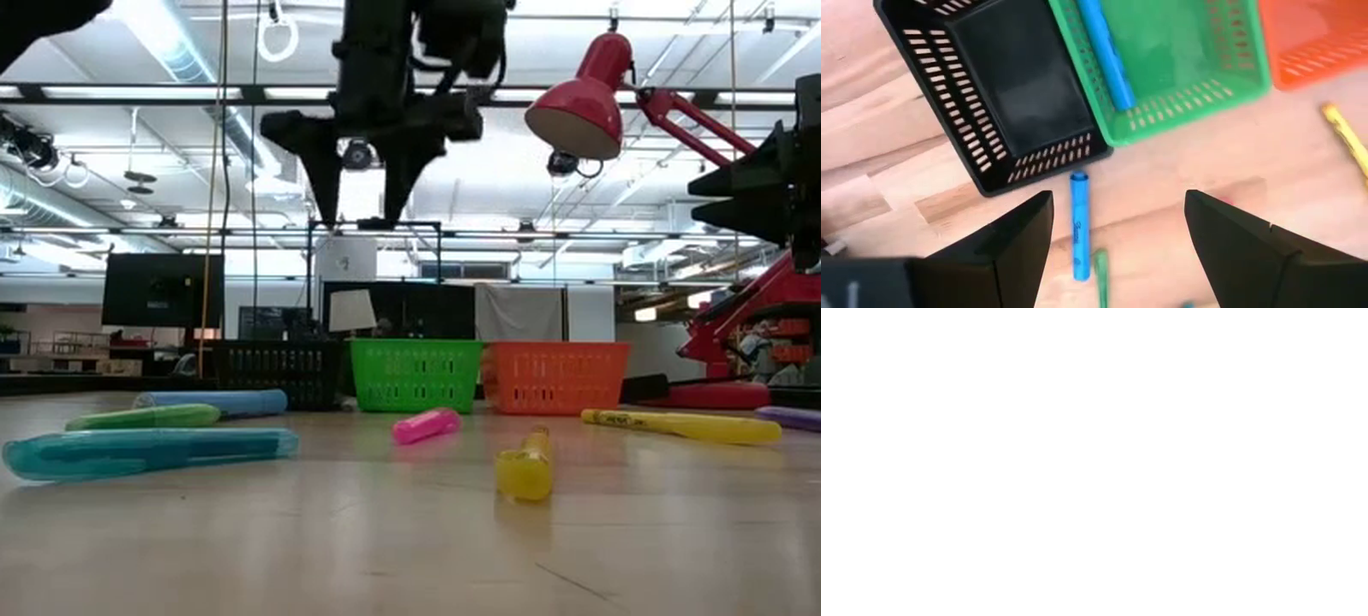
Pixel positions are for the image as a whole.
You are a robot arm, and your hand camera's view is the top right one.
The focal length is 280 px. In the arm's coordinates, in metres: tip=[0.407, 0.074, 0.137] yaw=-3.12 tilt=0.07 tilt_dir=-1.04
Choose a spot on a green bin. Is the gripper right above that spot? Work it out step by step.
Green bin: at (1231, 77)
Where the gripper would land: (1116, 147)
Gap right in the picture ~ 0.087 m
Gap up in the picture ~ 0.046 m
Picture right, in the arm's axes = (cos(yaw), sin(yaw)) = (cos(-3.12), sin(-3.12)) = (-1.000, -0.022)
Picture up, in the arm's axes = (-sin(yaw), cos(yaw)) = (0.022, -1.000)
Move = gap right * picture right + gap up * picture up = 0.087 * (-1.000, -0.022) + 0.046 * (0.022, -1.000) = (-0.086, -0.048) m
New position = tip + move = (0.407, 0.074) + (-0.086, -0.048) = (0.321, 0.026) m
Length of the move = sqrt((-0.086)**2 + (-0.048)**2) = 0.098 m
Lined up (within 0.02 m)? 0.098 >= 0.02, so no
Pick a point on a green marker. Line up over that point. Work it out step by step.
Green marker: at (1101, 272)
Where the gripper would land: (1116, 147)
Gap right in the picture ~ -0.012 m
Gap up in the picture ~ -0.159 m
Picture right, in the arm's axes = (cos(yaw), sin(yaw)) = (cos(-3.12), sin(-3.12)) = (-1.000, -0.022)
Picture up, in the arm's axes = (-sin(yaw), cos(yaw)) = (0.022, -1.000)
Move = gap right * picture right + gap up * picture up = -0.012 * (-1.000, -0.022) + (-0.159) * (0.022, -1.000) = (0.009, 0.159) m
New position = tip + move = (0.407, 0.074) + (0.009, 0.159) = (0.416, 0.233) m
Length of the move = sqrt(0.009**2 + 0.159**2) = 0.159 m
Lined up already (within 0.02 m)? 0.159 >= 0.02, so no
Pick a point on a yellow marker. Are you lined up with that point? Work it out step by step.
Yellow marker: at (1344, 134)
Where the gripper would land: (1116, 147)
Gap right in the picture ~ 0.195 m
Gap up in the picture ~ -0.001 m
Picture right, in the arm's axes = (cos(yaw), sin(yaw)) = (cos(-3.12), sin(-3.12)) = (-1.000, -0.022)
Picture up, in the arm's axes = (-sin(yaw), cos(yaw)) = (0.022, -1.000)
Move = gap right * picture right + gap up * picture up = 0.195 * (-1.000, -0.022) + (-0.001) * (0.022, -1.000) = (-0.195, -0.003) m
New position = tip + move = (0.407, 0.074) + (-0.195, -0.003) = (0.212, 0.071) m
Length of the move = sqrt((-0.195)**2 + (-0.003)**2) = 0.195 m
Lined up (within 0.02 m)? 0.195 >= 0.02, so no
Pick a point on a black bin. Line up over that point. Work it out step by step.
Black bin: at (1019, 98)
Where the gripper would land: (1116, 147)
Gap right in the picture ~ -0.083 m
Gap up in the picture ~ 0.029 m
Picture right, in the arm's axes = (cos(yaw), sin(yaw)) = (cos(-3.12), sin(-3.12)) = (-1.000, -0.022)
Picture up, in the arm's axes = (-sin(yaw), cos(yaw)) = (0.022, -1.000)
Move = gap right * picture right + gap up * picture up = -0.083 * (-1.000, -0.022) + 0.029 * (0.022, -1.000) = (0.084, -0.027) m
New position = tip + move = (0.407, 0.074) + (0.084, -0.027) = (0.491, 0.047) m
Length of the move = sqrt(0.084**2 + (-0.027)**2) = 0.088 m
Lined up already (within 0.02 m)? 0.088 >= 0.02, so no
